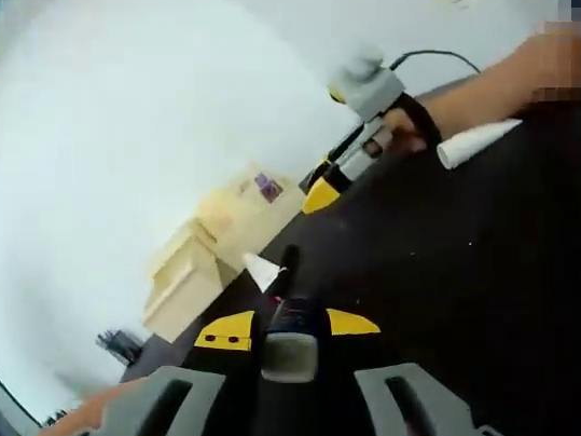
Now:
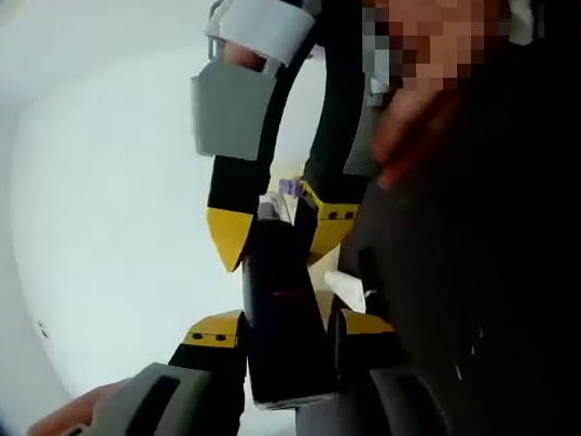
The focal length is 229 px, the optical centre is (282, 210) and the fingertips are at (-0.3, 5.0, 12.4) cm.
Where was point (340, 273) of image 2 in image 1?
[258, 257]
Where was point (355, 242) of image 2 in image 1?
[287, 238]
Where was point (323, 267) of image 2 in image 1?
[244, 248]
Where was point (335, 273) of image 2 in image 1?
[254, 256]
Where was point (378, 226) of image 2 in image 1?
[317, 232]
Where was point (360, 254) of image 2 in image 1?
[288, 247]
